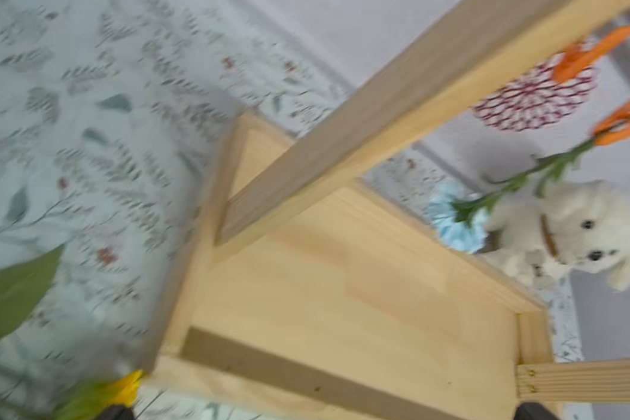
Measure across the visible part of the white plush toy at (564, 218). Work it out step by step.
Real size ≈ 12.2 cm
Edges: (563, 275), (566, 182)
Apparent size = √((566 − 563)² + (275 − 182)²) = 93 px
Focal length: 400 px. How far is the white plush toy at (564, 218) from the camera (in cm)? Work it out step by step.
Depth = focal length × real size ÷ apparent size = 400 × 12.2 ÷ 93 = 52.5 cm
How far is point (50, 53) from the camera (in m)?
0.341
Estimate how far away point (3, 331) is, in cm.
25.3
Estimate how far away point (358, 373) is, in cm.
41.9
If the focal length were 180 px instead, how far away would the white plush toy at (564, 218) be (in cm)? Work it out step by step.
Depth = focal length × real size ÷ apparent size = 180 × 12.2 ÷ 93 = 23.6 cm
